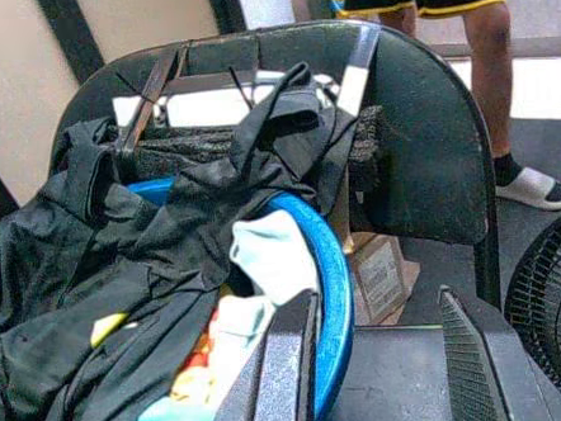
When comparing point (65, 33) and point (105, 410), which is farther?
point (65, 33)

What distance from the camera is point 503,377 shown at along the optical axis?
7.7 cm

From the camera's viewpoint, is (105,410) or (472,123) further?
(472,123)

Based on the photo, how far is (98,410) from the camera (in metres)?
0.297

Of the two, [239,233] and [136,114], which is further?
[136,114]

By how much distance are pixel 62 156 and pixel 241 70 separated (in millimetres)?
160

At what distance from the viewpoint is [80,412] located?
33.1cm

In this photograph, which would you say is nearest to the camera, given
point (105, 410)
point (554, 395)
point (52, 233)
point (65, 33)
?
point (554, 395)

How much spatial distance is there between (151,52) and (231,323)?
274 mm

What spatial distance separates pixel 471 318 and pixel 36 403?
1.046ft

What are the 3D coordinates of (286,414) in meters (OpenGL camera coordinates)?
(0.001, -0.030, -0.074)

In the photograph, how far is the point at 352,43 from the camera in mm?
411

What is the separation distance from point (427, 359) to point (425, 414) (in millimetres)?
70

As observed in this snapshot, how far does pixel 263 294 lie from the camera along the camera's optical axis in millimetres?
329

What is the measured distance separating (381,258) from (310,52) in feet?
1.983

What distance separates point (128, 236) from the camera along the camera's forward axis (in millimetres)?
381

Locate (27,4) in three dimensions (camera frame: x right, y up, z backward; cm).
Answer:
(-38.3, 31.3, -82.7)

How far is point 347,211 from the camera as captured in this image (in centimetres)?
37.5

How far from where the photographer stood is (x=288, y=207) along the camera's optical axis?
0.328m

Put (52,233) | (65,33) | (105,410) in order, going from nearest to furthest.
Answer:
(105,410) → (52,233) → (65,33)

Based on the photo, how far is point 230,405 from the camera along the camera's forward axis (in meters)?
0.078

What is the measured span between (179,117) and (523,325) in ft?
1.181

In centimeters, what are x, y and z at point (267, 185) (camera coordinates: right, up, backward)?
(-0.9, 1.6, -34.1)
